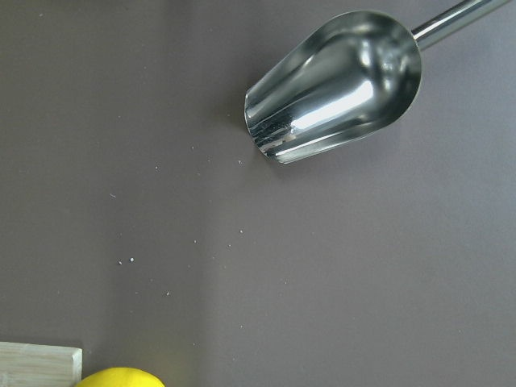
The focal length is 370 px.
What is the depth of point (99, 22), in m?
0.337
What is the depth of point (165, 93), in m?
0.338
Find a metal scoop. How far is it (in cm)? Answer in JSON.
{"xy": [338, 80], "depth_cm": 31.4}
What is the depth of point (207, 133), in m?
0.339
